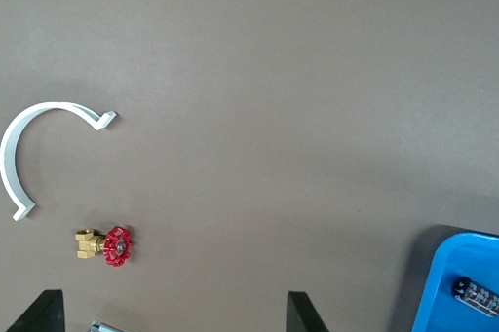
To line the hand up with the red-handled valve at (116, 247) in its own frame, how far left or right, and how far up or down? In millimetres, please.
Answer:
You'd move 95 mm left and 64 mm down.
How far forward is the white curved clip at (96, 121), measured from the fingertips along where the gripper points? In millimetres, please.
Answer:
About 320 mm along the axis.
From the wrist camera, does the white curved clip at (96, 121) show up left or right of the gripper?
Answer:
Left, judging by the image.
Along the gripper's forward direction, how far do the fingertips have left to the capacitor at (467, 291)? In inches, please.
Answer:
Close to 10.5 in.
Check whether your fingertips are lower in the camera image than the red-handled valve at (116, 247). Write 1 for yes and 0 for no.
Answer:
1.
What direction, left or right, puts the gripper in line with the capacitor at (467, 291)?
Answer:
Right!
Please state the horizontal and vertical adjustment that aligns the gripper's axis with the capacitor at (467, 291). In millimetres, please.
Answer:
It's 325 mm right and 105 mm down in the gripper's frame.
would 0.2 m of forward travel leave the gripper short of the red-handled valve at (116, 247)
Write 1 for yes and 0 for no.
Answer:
1
